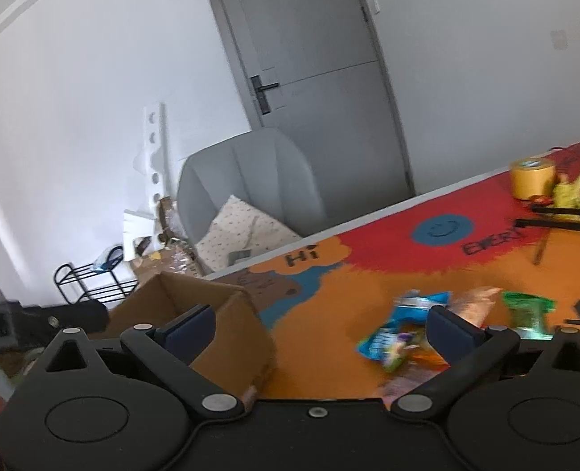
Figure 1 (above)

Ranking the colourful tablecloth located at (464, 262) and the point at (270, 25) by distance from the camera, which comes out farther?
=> Probably the point at (270, 25).
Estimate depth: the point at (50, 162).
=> Roughly 1.78 metres from the viewpoint.
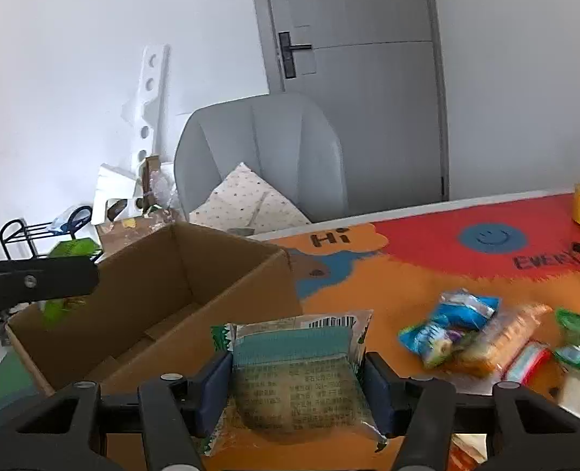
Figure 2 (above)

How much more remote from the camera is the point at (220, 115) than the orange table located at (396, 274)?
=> Roughly 0.71 metres farther from the camera.
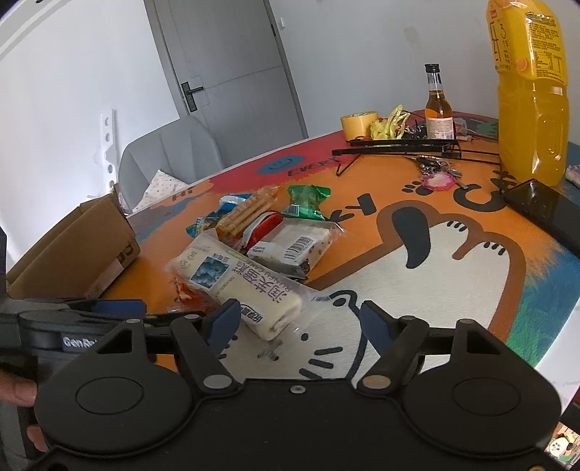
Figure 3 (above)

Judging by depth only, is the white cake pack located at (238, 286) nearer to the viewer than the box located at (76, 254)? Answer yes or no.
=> yes
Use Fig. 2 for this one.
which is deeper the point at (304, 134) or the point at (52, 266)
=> That would be the point at (304, 134).
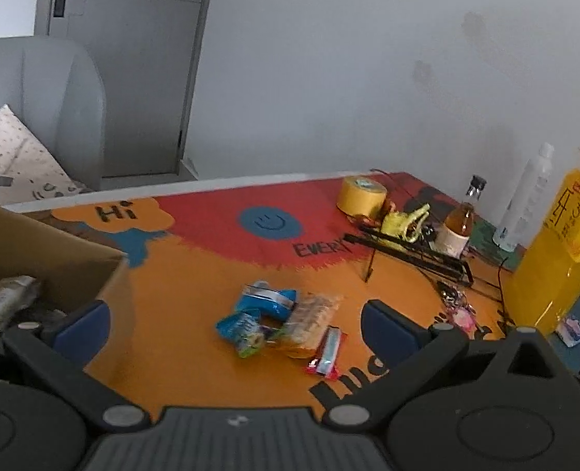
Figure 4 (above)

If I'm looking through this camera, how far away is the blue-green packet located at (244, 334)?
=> That's 0.35 metres.
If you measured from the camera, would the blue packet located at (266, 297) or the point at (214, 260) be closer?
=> The blue packet located at (266, 297), it seems.
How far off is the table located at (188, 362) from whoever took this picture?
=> The table located at (188, 362) sits about 0.33 metres away.
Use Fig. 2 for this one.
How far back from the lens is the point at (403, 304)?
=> Approximately 0.40 metres.
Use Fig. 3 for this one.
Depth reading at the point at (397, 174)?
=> The depth is 0.35 metres.
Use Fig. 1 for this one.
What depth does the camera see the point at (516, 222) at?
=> Somewhere near 0.38 metres.
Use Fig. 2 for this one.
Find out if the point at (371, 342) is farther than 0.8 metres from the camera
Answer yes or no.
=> no
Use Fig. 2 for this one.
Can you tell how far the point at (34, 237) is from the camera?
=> 2.05 metres from the camera.
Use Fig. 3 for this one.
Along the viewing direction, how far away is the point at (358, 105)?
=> Roughly 1.20 metres from the viewpoint.
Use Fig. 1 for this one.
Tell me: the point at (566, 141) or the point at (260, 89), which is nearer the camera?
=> The point at (566, 141).
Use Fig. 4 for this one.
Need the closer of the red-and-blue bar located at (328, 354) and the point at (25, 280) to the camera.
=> The point at (25, 280) sits closer.
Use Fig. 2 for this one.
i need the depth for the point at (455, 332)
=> That's 0.30 metres.
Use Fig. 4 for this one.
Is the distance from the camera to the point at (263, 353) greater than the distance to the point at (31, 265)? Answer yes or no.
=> yes
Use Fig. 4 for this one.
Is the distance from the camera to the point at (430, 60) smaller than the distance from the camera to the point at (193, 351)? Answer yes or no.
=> no
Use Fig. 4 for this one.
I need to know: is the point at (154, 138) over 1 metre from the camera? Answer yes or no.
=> yes
